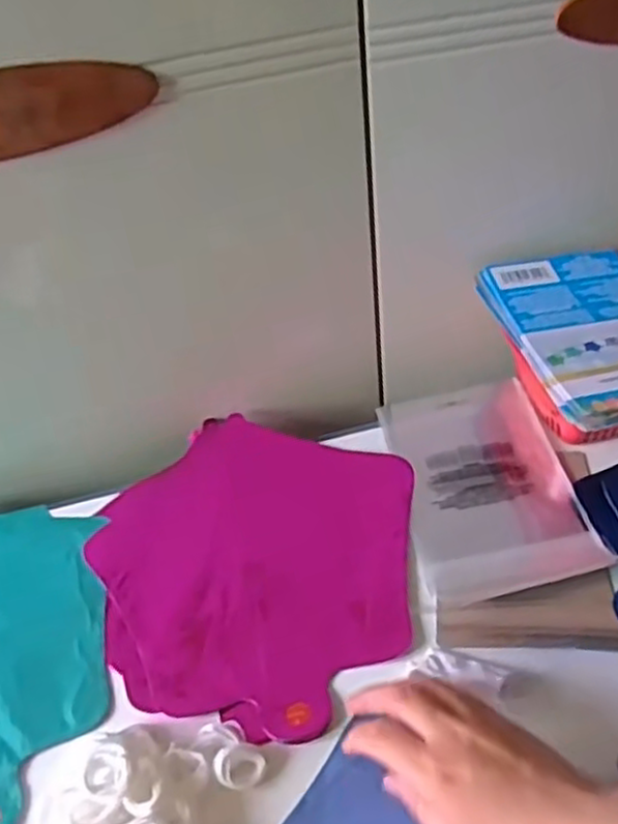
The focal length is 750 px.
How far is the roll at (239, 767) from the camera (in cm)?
42.1
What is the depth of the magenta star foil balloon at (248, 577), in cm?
52.5
